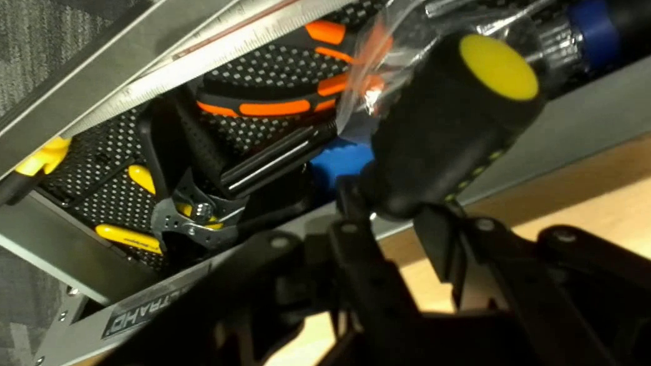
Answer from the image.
Q1. Find a ruler. Give the pixel, then the depth in inches. If it isn't there, say "missing".
A1. column 249, row 37, 9 in

Q2. What's the as-the-crow-flies distance from the spot at pixel column 107, row 149 to the spot at pixel column 148, row 306, in inches?
A2. 4 in

Q3. I'd like the distance from the camera to the spot at pixel column 63, row 24. (in inches)
A3. 44 in

